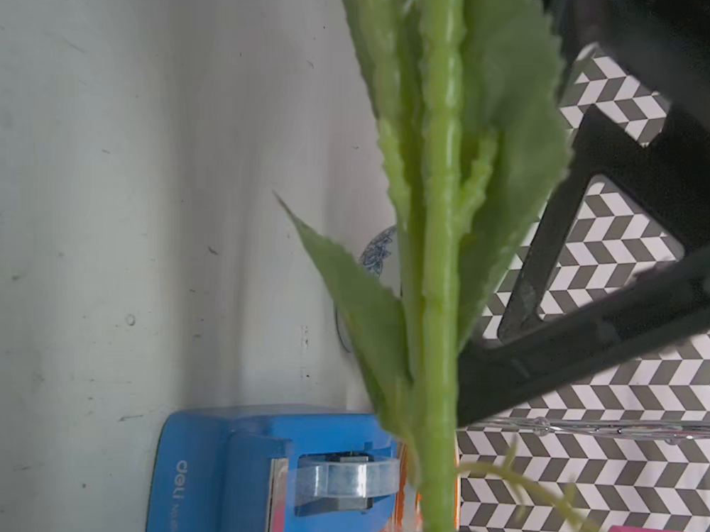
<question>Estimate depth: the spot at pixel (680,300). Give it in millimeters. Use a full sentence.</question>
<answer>The distance between the lens and the spot at pixel (680,300) is 66 millimeters.</answer>
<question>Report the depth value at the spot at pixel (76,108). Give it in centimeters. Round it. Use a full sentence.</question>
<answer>The depth of the spot at pixel (76,108) is 15 centimeters.</answer>
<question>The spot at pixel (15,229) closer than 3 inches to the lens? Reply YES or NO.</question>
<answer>NO</answer>
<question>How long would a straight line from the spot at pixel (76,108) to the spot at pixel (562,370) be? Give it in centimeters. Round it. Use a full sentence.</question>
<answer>The direct distance between the spot at pixel (76,108) and the spot at pixel (562,370) works out to 15 centimeters.</answer>
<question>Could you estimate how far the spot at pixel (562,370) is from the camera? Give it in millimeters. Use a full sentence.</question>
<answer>The spot at pixel (562,370) has a depth from the camera of 78 millimeters.</answer>
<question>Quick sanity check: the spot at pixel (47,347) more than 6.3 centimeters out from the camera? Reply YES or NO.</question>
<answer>YES</answer>
